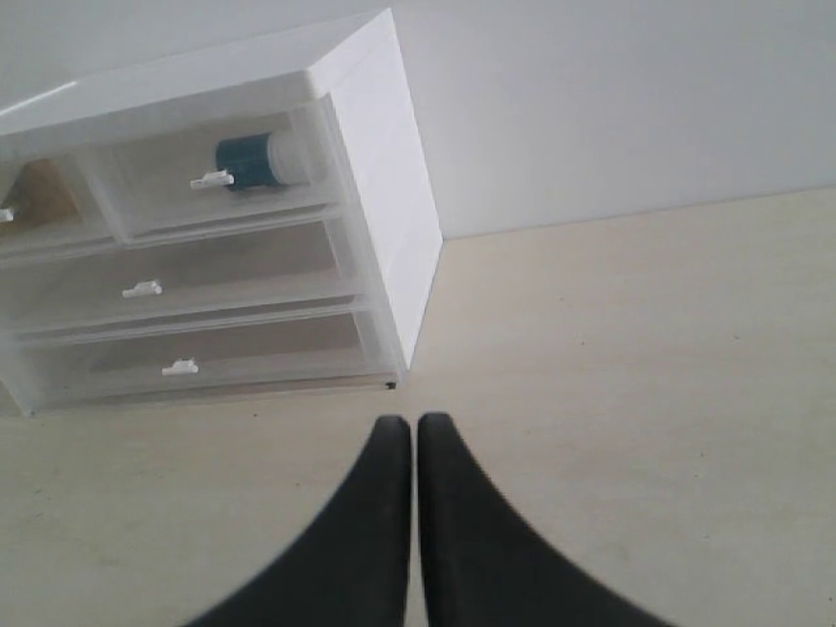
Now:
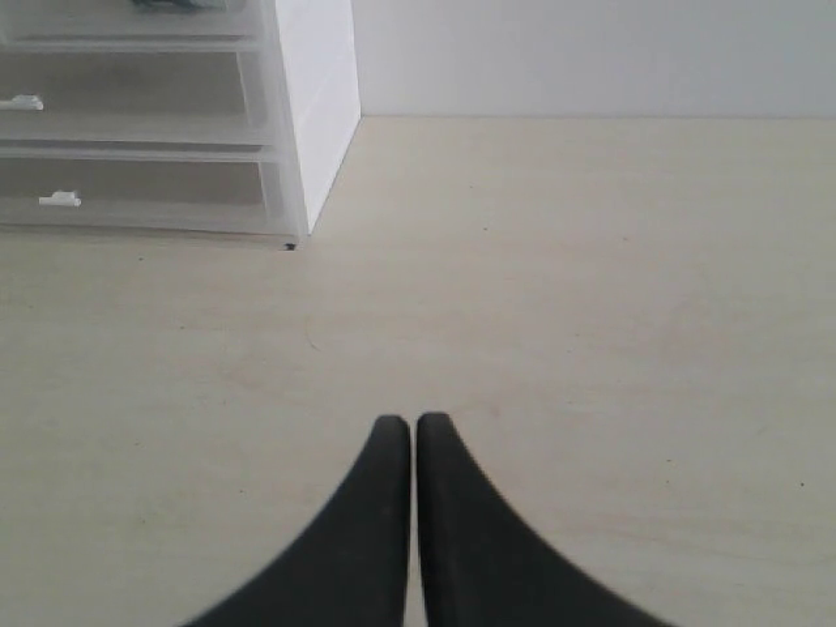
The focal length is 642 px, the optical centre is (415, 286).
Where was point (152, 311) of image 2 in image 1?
[268, 469]
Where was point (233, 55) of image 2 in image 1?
[320, 223]
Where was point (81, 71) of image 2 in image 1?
[191, 254]
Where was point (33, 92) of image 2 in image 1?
[152, 278]
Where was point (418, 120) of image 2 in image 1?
[498, 238]
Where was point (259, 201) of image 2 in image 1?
[357, 346]
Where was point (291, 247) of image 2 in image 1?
[392, 386]
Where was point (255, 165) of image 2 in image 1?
[350, 315]
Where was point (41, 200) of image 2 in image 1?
[163, 371]
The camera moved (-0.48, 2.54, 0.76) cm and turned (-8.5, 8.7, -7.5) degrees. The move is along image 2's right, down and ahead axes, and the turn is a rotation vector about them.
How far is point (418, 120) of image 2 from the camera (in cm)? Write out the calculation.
Same point in image 1: (498, 238)
Lens distortion: small
With the camera's turn undone = (498, 238) rotated by (8.5, -8.7, 7.5) degrees = (413, 146)
Parallax in y = 146 - 120 = 26 px
Pixels from centre = 146 - 286 = -140 px
Depth = (focal length × move down - pixels from centre × move ahead) / parallax = (642 × 2.54 - (-140) × 0.76) / 26 = (1630.68 - (-106.4)) / 26 = 1737.08 / 26 = 66.8 cm
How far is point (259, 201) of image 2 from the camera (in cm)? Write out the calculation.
Same point in image 1: (357, 346)
Lens distortion: small
With the camera's turn undone = (357, 346) rotated by (8.5, -8.7, 7.5) degrees = (256, 236)
Parallax in y = 236 - 201 = 35 px
Pixels from centre = 236 - 286 = -50 px
Depth = (focal length × move down - pixels from centre × move ahead) / parallax = (642 × 2.54 - (-50) × 0.76) / 35 = (1630.68 - (-38)) / 35 = 1668.68 / 35 = 47.7 cm
